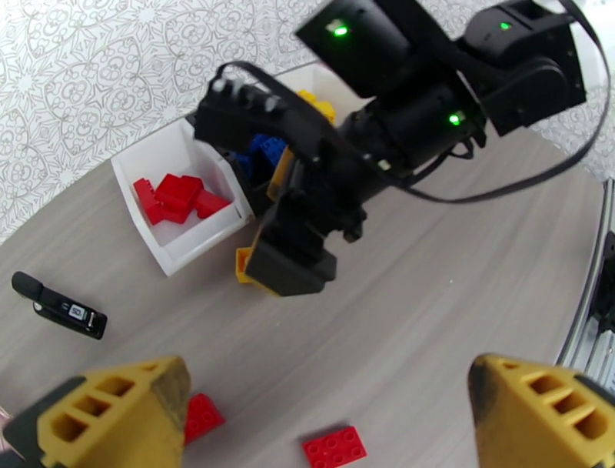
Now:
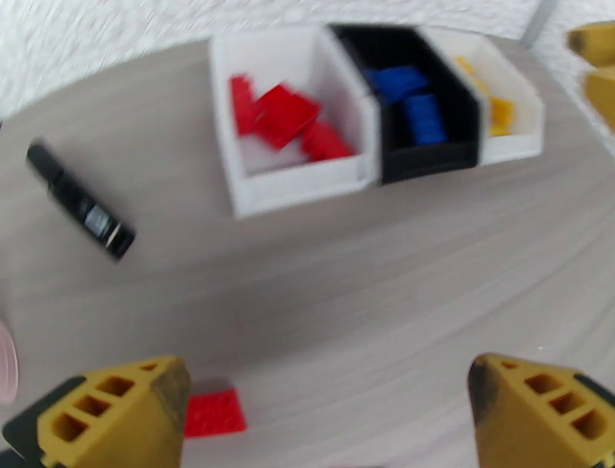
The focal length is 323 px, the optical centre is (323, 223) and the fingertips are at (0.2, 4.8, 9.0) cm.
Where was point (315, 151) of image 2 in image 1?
[204, 211]
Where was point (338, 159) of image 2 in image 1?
[220, 210]
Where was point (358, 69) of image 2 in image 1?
[207, 142]
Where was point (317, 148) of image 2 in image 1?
[205, 209]
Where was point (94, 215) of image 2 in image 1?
[73, 309]
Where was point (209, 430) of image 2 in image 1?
[194, 430]
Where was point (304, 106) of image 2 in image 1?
[189, 184]
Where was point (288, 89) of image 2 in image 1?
[175, 176]
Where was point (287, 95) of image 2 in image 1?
[175, 180]
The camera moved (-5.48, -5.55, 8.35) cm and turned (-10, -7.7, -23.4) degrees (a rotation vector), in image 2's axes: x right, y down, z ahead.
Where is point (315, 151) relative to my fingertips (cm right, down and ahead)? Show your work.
Match in image 1: (204, 211)
Lens distortion: too large to triangulate
Depth by eye ≈ 28.1 cm
Right of the camera = (x − centre x) × depth ÷ focal length = (315 − 323) × 28.1 ÷ 323 = -0.7 cm
Down from the camera = (y − centre y) × depth ÷ focal length = (151 − 223) × 28.1 ÷ 323 = -6.3 cm
From the fingertips = (right, down, depth) − fingertips = (-0.7, -6.3, 28.1) − (0.2, 4.8, 9.0) = (-0.9, -11.1, 19.1) cm
Is that point where the fingertips would close? no
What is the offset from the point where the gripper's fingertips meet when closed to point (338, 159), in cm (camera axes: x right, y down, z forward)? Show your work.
Match in image 1: (220, 210)
Lens distortion: too large to triangulate
Depth by eye ≈ 26.9 cm
Right of the camera = (x − centre x) × depth ÷ focal length = (338 − 323) × 26.9 ÷ 323 = 1.2 cm
Down from the camera = (y − centre y) × depth ÷ focal length = (159 − 223) × 26.9 ÷ 323 = -5.3 cm
From the fingertips = (right, down, depth) − fingertips = (1.2, -5.3, 26.9) − (0.2, 4.8, 9.0) = (1.0, -10.1, 17.9) cm
Is that point where the fingertips would close? no
